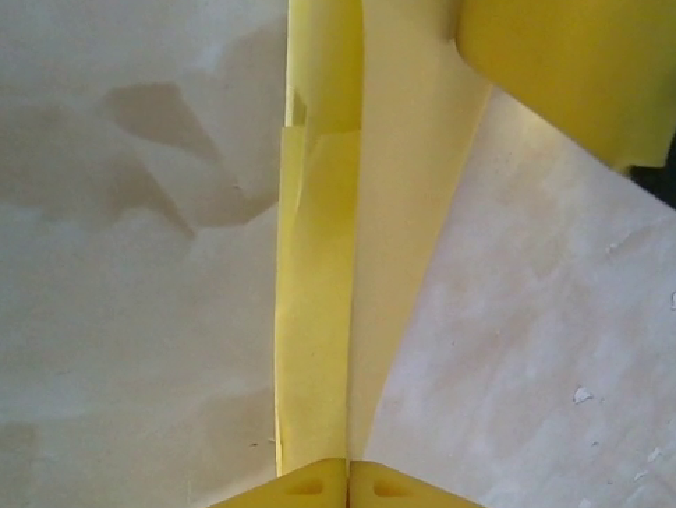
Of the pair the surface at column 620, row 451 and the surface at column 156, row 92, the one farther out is the surface at column 620, row 451.
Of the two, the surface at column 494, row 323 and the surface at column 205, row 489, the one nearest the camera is the surface at column 205, row 489.
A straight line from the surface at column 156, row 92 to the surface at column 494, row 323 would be nine centimetres long.
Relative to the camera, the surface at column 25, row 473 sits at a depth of seven centimetres.
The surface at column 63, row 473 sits eight centimetres from the camera.
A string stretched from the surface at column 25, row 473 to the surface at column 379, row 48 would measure eight centimetres.
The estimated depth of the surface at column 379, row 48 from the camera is eight centimetres.
